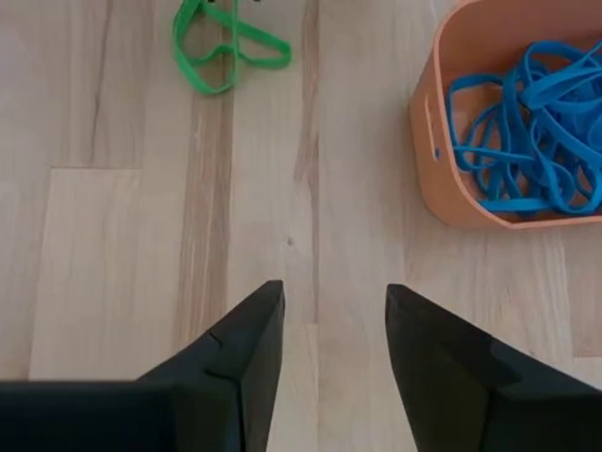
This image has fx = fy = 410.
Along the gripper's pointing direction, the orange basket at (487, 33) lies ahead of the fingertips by twelve centimetres.
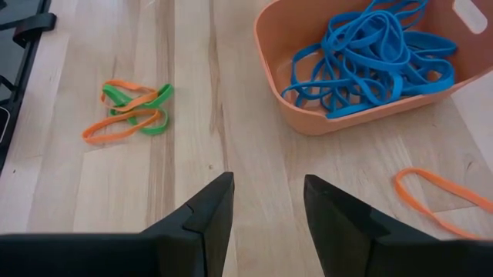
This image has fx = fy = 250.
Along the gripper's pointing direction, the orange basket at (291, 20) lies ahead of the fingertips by thirteen centimetres.
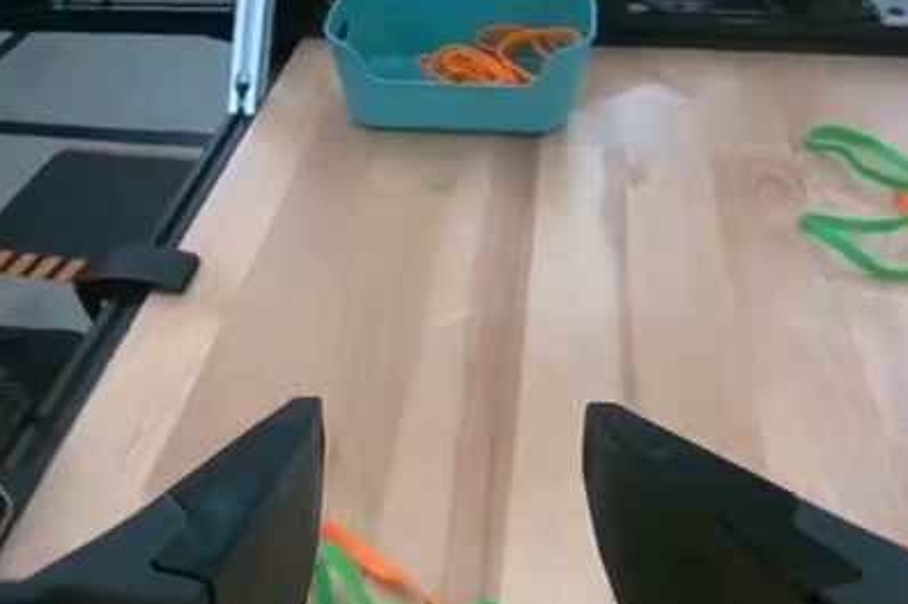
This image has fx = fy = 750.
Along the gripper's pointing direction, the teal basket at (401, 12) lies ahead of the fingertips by forty-three centimetres.
